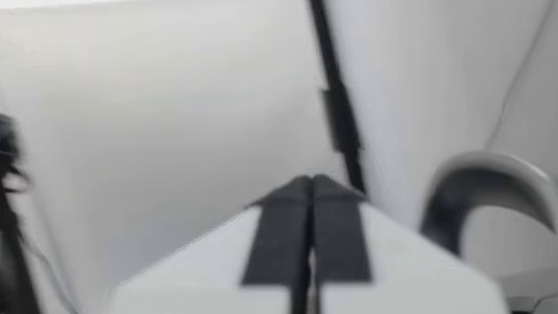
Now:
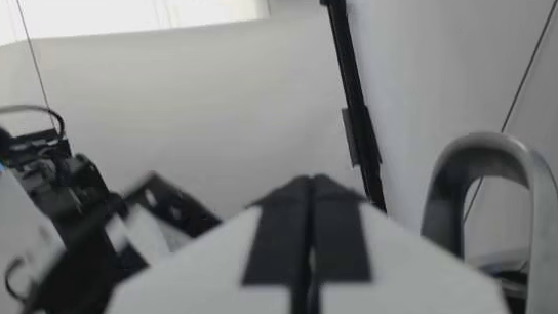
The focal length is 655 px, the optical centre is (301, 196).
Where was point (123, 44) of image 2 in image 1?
[78, 19]
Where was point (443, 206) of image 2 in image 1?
[437, 234]
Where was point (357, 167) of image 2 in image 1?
[339, 155]
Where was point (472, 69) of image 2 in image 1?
[463, 48]
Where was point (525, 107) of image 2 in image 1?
[524, 92]
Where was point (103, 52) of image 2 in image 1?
[55, 28]
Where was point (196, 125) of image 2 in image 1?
[161, 108]
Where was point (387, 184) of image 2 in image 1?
[369, 171]
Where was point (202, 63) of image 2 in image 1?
[166, 39]
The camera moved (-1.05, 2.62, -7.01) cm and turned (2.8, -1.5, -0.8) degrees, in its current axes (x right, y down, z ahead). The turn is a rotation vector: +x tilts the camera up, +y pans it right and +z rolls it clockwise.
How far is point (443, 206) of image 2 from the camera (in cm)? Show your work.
Match in image 1: (437, 234)
Lens distortion: small
Corrected for the turn = (437, 234) rotated by (-2.8, 1.5, 0.8) degrees = (455, 269)
Disparity in y = 269 − 206 = 63 px
Pixels from centre = 269 − 196 = 73 px
Depth = (focal length × move down − pixels from centre × move ahead) / disparity = (655 × 2.62 − 73 × (-7.01)) / 63 = (1716.1 − (-511.73)) / 63 = 2227.83 / 63 = 35.4 cm
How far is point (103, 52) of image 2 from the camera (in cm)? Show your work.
Match in image 1: (55, 28)
Lens distortion: small
Corrected for the turn = (55, 28) rotated by (-2.8, 1.5, 0.8) degrees = (79, 60)
Disparity in x = 79 − 103 = -24 px
Pixels from centre = 79 − 301 = -222 px
Depth = (focal length × move right − pixels from centre × move ahead) / disparity = (655 × (-1.05) − (-222) × (-7.01)) / (-24) = (-687.75 − 1556.22) / (-24) = -2243.97 / (-24) = 93.5 cm
